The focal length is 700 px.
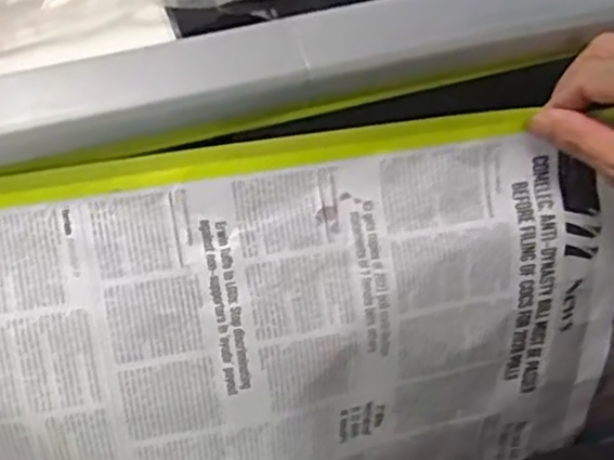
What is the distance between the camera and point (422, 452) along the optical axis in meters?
0.509

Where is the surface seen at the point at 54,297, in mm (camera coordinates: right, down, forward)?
(-147, 39, 397)

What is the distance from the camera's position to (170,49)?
42.7cm

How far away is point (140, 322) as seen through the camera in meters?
0.407

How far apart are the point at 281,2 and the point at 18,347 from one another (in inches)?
12.05

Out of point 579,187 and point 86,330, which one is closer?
point 86,330

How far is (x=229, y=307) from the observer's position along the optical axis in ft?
1.370

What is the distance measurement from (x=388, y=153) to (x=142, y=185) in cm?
14.9

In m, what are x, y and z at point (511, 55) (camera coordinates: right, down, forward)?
(0.123, -0.103, 0.456)

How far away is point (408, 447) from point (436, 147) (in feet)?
0.699

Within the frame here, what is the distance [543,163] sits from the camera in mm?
465

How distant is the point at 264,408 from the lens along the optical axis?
1.415ft

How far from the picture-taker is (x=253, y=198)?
1.394ft

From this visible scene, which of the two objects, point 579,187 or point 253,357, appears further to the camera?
point 579,187

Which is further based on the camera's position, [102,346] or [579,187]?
[579,187]

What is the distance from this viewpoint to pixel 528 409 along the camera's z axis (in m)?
0.525

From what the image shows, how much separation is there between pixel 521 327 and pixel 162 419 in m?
0.246

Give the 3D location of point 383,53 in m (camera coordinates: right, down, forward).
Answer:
(0.044, -0.102, 0.436)

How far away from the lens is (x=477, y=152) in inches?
18.03

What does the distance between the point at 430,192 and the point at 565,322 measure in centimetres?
13.9

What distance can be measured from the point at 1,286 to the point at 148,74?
0.491 feet
